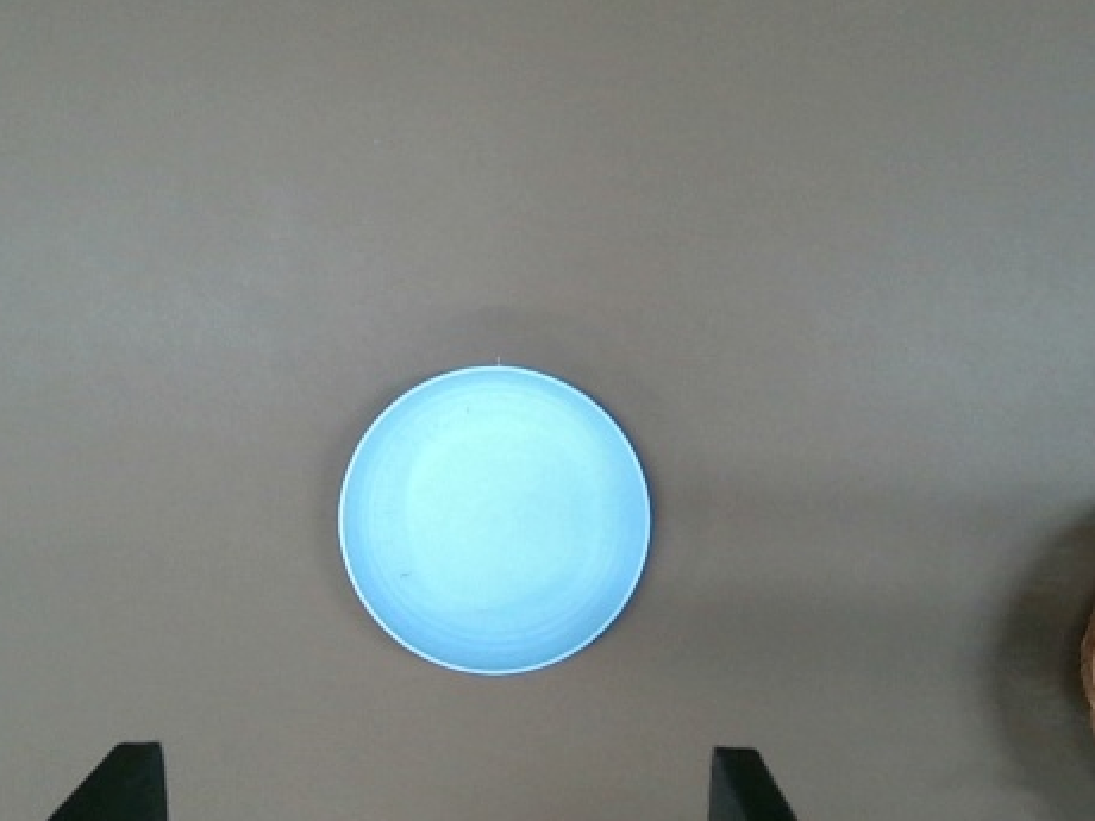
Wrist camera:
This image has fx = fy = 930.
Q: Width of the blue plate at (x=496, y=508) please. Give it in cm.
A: ~19.7 centimetres
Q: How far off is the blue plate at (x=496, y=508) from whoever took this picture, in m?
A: ~0.607 metres
